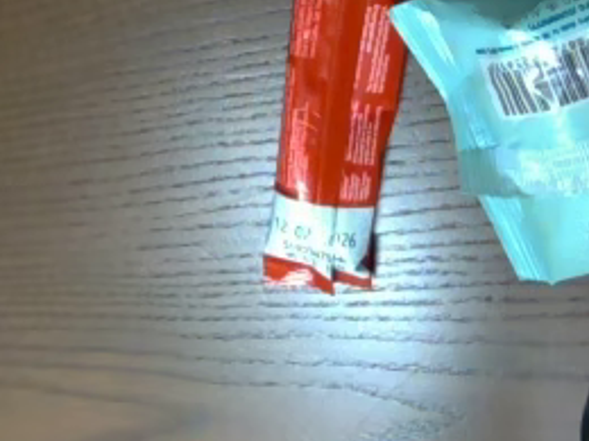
1. Using depth, how far is the spot at x=261, y=105 from the spot at x=103, y=308 (cm)? Leave out the unit.
10.0
2. Between the spot at x=207, y=141 and the spot at x=46, y=419, which is at greater depth?
spot at x=46, y=419
3. Pick the nearer of the spot at x=365, y=365 and the spot at x=261, y=105.
spot at x=261, y=105
